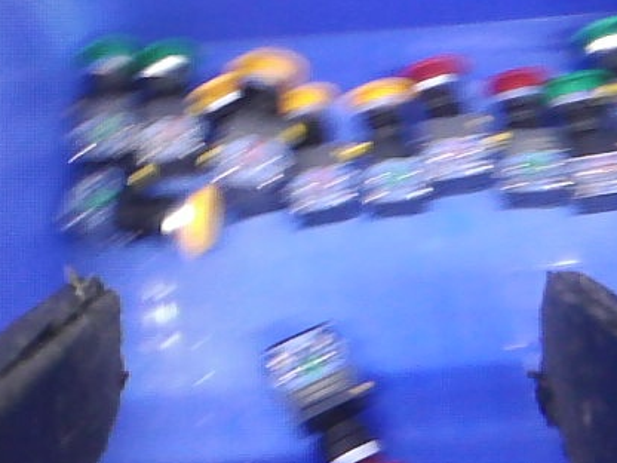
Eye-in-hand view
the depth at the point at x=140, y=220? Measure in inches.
Close to 15.2 inches.

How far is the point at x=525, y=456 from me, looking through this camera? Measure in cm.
Maybe 36.6 centimeters.

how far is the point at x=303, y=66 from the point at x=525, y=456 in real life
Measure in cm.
My estimate is 25.2 centimeters.

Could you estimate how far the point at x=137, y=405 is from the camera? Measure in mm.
It's 380 millimeters away.

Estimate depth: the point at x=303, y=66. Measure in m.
Somewhere near 0.451 meters.

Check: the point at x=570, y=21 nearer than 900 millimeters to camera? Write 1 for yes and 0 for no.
1

